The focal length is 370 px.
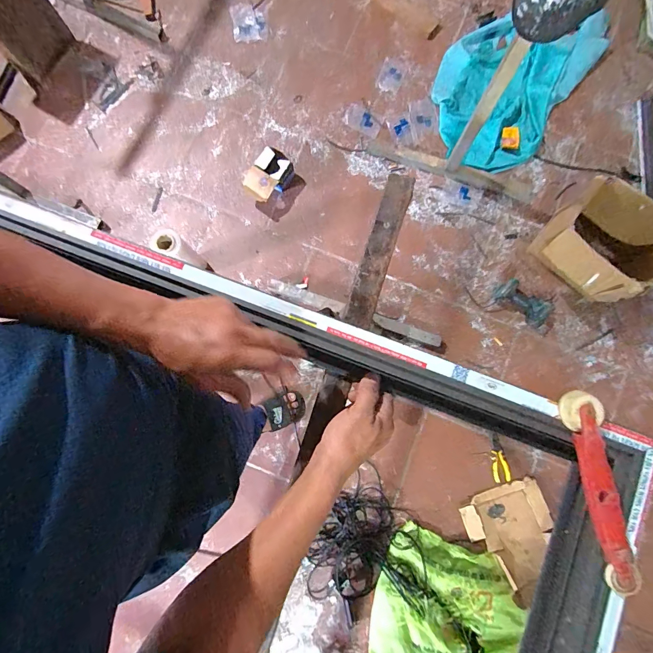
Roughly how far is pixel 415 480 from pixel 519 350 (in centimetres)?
58.5

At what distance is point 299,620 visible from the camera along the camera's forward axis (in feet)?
3.90

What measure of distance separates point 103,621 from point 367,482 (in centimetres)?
109.2

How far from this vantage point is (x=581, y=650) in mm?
385

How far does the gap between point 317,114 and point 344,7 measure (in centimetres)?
49.4

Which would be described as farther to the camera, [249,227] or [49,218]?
[249,227]

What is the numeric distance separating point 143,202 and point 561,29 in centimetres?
134.1

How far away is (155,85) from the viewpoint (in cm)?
145.5

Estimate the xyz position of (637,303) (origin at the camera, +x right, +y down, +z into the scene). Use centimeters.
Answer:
(114.7, -8.3, 135.3)

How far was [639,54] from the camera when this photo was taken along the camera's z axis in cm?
147.9

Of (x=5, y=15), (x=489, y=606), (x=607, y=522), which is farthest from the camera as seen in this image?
(x=5, y=15)

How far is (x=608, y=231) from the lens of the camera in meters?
1.23

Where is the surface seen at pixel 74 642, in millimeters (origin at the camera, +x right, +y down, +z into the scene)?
(-157, 196, 228)

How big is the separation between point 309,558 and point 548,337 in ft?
3.69

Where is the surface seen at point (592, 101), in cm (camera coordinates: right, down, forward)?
(105.8, -89.4, 146.1)

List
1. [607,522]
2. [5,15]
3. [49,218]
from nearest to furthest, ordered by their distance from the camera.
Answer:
[607,522] < [49,218] < [5,15]

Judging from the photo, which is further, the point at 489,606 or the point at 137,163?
the point at 137,163

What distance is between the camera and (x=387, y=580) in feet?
3.87

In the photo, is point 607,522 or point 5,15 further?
point 5,15

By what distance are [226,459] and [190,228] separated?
1097mm

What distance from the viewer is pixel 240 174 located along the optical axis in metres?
1.39

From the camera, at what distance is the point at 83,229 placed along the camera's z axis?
44.3cm

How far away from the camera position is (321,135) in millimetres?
1441
